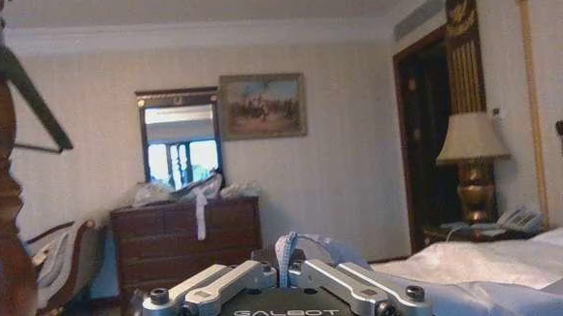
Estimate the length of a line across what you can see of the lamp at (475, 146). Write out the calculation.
Physical size ~ 59.8 cm
Edges: (460, 200), (486, 112)
Apparent size = sqrt((486 - 460)**2 + (200 - 112)**2) = 92 px
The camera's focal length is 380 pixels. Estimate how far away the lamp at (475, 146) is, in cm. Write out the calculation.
Distance = focal length * physical size / apparent size = 380 * 59.8 / 92 = 247.0 cm
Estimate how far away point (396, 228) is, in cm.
384.8
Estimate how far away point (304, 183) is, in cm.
371.9
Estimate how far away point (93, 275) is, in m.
3.180
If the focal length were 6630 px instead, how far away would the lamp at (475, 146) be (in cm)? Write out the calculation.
Distance = focal length * physical size / apparent size = 6630 * 59.8 / 92 = 4309.5 cm
